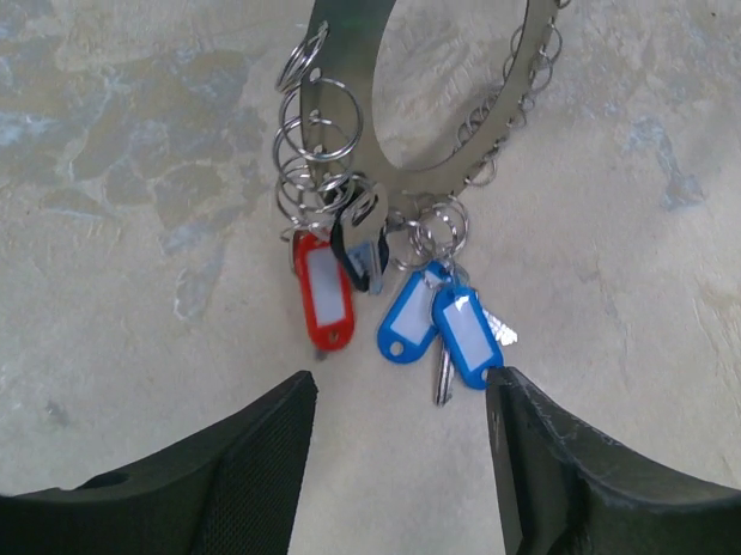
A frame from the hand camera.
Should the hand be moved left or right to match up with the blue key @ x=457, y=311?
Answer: Right.
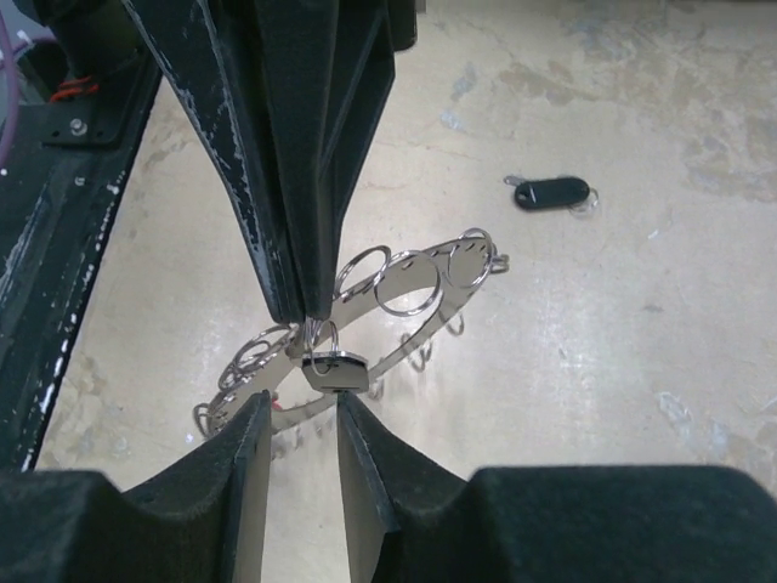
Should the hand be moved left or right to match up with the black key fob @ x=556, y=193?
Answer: Right.
